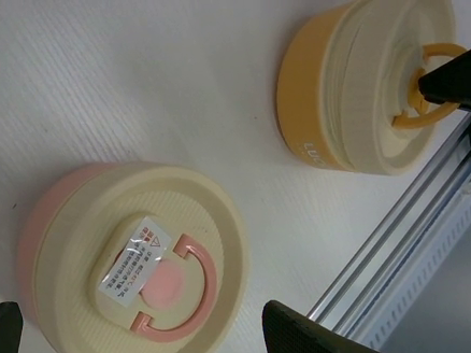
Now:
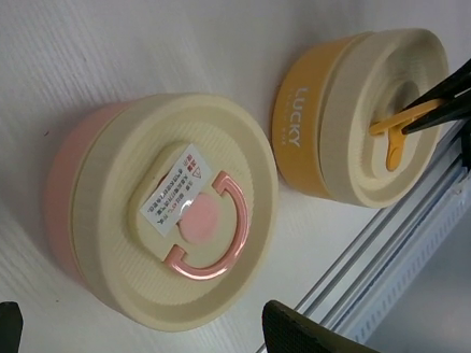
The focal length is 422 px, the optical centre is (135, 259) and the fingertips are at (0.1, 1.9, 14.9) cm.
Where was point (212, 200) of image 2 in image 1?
[175, 264]
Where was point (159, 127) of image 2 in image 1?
[112, 205]
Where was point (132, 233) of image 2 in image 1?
[94, 307]
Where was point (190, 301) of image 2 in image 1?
out of view
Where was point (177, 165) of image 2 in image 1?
[133, 239]
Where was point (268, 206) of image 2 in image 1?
[238, 259]
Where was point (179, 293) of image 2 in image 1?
out of view
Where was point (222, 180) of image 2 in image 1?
[184, 243]
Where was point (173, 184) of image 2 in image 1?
[130, 258]
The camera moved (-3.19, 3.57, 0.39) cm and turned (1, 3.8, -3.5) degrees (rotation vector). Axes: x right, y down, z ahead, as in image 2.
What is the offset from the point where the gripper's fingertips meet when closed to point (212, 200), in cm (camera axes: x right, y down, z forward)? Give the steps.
In image 1: (175, 264)
Lens distortion: small
Corrected for the turn = (175, 264) rotated by (-1, -3.8, 3.5) degrees = (146, 273)
Shift in y = 273 - 200 = 73 px
Pixels from centre = 273 - 259 = 14 px
Depth = (focal length * move down - pixels from centre * move ahead) / shift = (422 * 3.57 - 14 * 0.39) / 73 = (1506.54 - 5.46) / 73 = 1501.08 / 73 = 20.6 cm
Right of the camera = (x - centre x) * depth / focal length = (212 - 135) * 20.6 / 422 = 3.8 cm
Down from the camera = (y - centre y) * depth / focal length = (200 - 259) * 20.6 / 422 = -2.9 cm
From the fingertips = (right, down, depth) - fingertips = (3.8, -2.9, 20.6) - (0.1, 1.9, 14.9) = (3.7, -4.8, 5.7) cm
If I closed now, would that point be between the fingertips? no
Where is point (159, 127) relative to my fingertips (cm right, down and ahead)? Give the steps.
In image 1: (112, 205)
Lens distortion: small
Corrected for the turn = (112, 205) rotated by (-1, -3.8, 3.5) degrees = (87, 210)
Shift in y = 210 - 127 = 83 px
Pixels from centre = 210 - 259 = -49 px
Depth = (focal length * move down - pixels from centre * move ahead) / shift = (422 * 3.57 - (-49) * 0.39) / 83 = (1506.54 - (-19.11)) / 83 = 1525.65 / 83 = 18.4 cm
Right of the camera = (x - centre x) * depth / focal length = (159 - 135) * 18.4 / 422 = 1.0 cm
Down from the camera = (y - centre y) * depth / focal length = (127 - 259) * 18.4 / 422 = -5.8 cm
From the fingertips = (right, down, depth) - fingertips = (1.0, -5.8, 18.4) - (0.1, 1.9, 14.9) = (0.9, -7.7, 3.5) cm
If I closed now, would that point be between the fingertips? no
